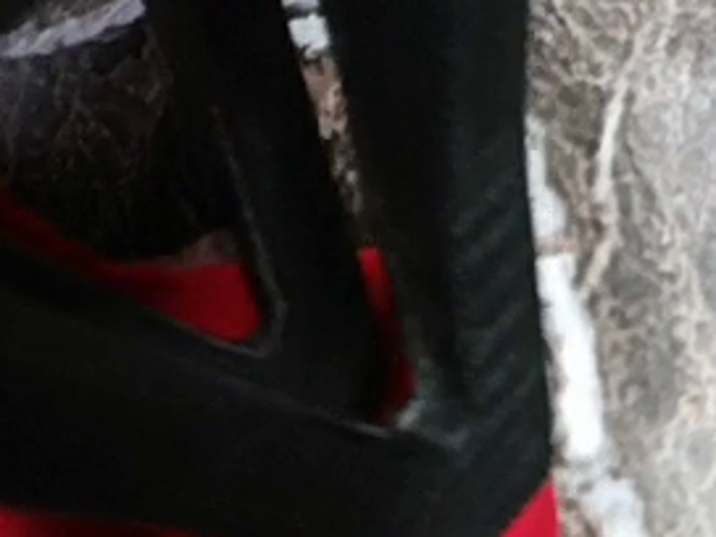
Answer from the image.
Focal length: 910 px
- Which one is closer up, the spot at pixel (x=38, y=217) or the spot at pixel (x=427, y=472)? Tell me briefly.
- Going with the spot at pixel (x=427, y=472).
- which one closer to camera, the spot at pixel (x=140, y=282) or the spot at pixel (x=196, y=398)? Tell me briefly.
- The spot at pixel (x=196, y=398), I think.
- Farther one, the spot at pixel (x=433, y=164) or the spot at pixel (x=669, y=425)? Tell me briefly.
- I think the spot at pixel (x=669, y=425).
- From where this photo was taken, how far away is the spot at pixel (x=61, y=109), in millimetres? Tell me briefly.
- About 118 millimetres from the camera.
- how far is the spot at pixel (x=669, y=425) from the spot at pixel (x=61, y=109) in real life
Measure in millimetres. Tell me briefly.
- Estimated: 88 millimetres.
